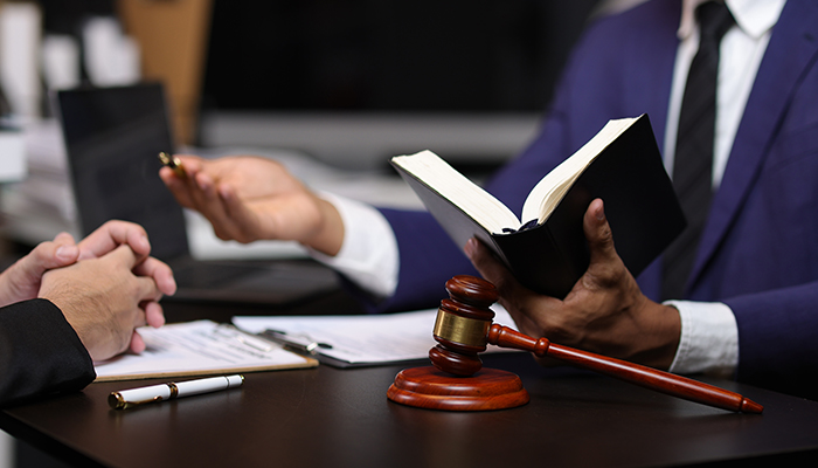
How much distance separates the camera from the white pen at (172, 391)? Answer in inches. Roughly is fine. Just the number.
32

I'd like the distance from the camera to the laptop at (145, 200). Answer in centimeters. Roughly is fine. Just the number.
150

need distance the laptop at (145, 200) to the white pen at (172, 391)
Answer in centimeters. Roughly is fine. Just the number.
73

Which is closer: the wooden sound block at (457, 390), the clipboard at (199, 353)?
wooden sound block

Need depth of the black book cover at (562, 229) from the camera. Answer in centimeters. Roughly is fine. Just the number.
85

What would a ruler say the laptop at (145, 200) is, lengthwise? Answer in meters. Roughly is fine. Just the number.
0.40

